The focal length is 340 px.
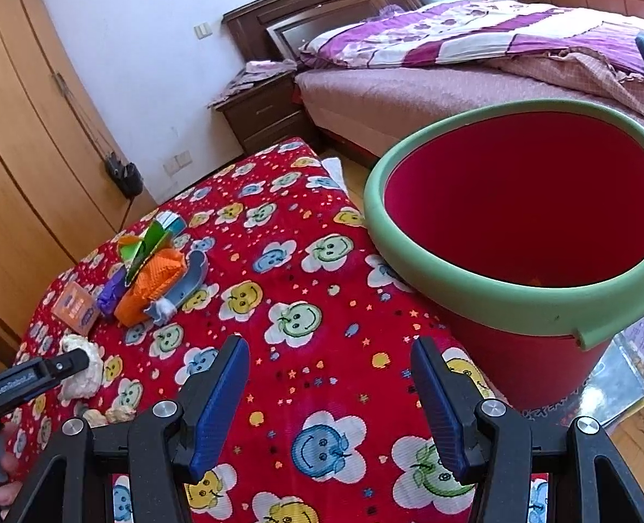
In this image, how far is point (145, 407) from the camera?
19.8 centimetres

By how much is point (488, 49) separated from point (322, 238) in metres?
0.847

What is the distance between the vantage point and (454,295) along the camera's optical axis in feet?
0.526

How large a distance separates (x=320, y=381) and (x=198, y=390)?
9.2 cm

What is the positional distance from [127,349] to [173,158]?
1888mm

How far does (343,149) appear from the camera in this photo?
1.604 meters

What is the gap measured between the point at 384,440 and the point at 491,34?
1.033 meters

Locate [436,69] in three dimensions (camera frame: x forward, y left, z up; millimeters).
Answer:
(892, -356, 603)

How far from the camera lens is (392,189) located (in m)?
0.261

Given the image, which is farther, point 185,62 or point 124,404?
point 185,62

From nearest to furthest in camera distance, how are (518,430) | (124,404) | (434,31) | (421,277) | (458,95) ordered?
(518,430)
(421,277)
(124,404)
(458,95)
(434,31)

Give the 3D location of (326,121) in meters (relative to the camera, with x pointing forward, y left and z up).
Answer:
(1.487, -0.017, 0.656)

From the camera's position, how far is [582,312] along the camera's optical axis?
0.411 feet

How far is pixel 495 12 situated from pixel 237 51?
4.938 ft

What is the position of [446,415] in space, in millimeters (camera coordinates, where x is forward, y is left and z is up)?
(75, -31, -40)

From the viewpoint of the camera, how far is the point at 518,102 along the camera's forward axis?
10.27 inches

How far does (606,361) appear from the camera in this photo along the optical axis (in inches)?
10.83

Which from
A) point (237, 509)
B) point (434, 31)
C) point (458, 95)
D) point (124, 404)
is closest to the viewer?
point (237, 509)

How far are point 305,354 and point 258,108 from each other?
1666 millimetres

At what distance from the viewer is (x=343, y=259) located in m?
0.222

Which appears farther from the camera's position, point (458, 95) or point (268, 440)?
point (458, 95)

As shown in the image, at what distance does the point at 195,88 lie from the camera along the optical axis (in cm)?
168.9

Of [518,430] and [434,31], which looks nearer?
[518,430]
